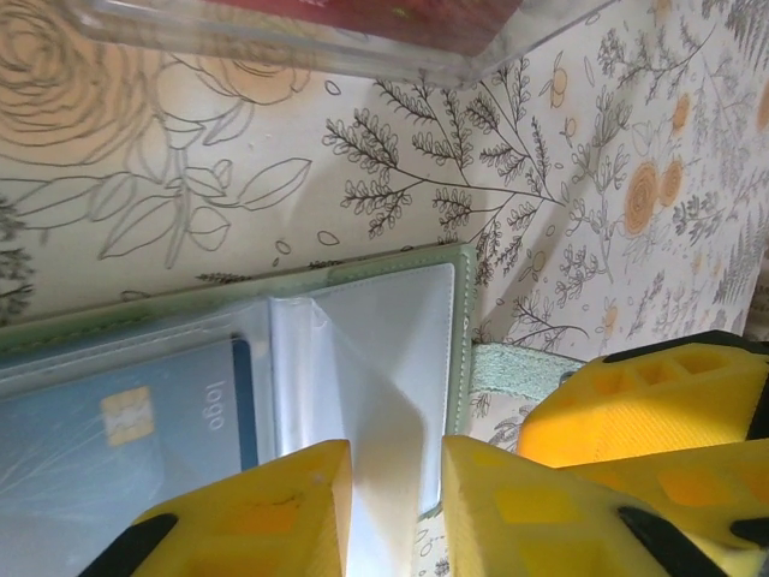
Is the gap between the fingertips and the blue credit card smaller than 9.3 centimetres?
Yes.
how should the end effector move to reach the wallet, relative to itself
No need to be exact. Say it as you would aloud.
Left: five centimetres, up: one centimetre and forward: zero centimetres.
